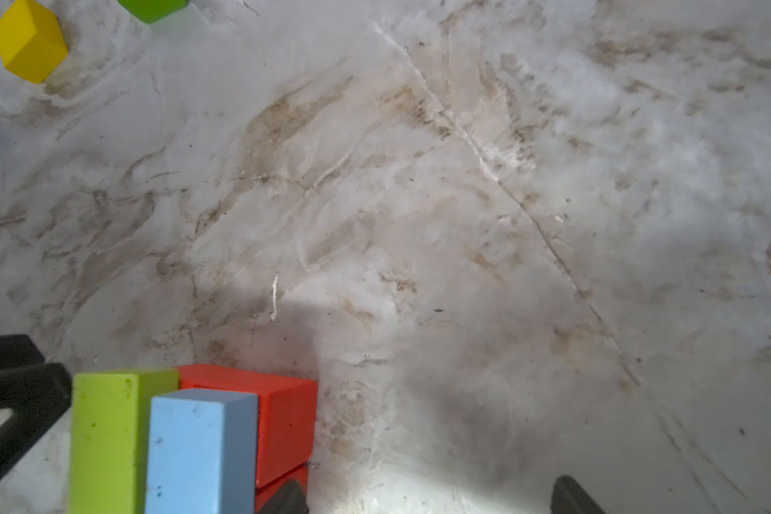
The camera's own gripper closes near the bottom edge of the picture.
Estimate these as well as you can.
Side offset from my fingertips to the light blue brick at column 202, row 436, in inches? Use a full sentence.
Seen from the wrist camera, the light blue brick at column 202, row 436 is offset from the fingertips by 2.6 inches left.

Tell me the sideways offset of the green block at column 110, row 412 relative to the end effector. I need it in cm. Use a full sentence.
To line the gripper up with the green block at column 110, row 412, it needs to move 10.2 centimeters left.

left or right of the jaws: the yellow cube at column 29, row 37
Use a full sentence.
Horizontally, the yellow cube at column 29, row 37 is offset from the gripper to the left.

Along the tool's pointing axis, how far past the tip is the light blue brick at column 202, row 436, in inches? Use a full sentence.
In the pointing direction, the distance still to close between the jaws and the light blue brick at column 202, row 436 is 0.6 inches.

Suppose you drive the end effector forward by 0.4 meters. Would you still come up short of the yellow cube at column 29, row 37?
No

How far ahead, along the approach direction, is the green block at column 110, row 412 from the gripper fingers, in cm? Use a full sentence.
Moving straight along its axis, the tool tip reaches the level of the green block at column 110, row 412 after 2.7 centimeters.

